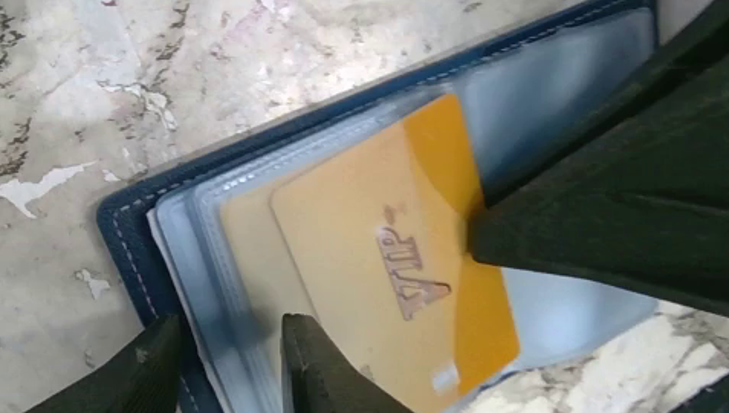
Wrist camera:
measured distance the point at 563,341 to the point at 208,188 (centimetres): 12.7
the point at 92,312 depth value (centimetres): 14.6
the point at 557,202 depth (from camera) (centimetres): 15.9
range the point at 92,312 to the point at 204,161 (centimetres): 4.4
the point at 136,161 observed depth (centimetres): 14.2
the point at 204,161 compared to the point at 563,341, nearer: point at 204,161
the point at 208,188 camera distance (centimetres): 14.4
